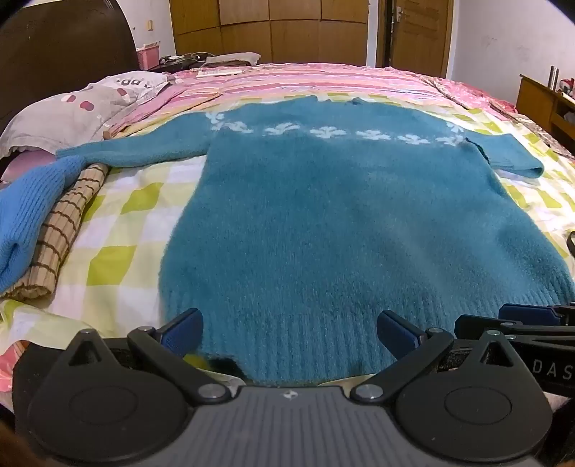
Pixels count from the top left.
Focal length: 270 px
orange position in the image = no orange visible
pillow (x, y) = (79, 108)
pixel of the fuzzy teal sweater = (323, 223)
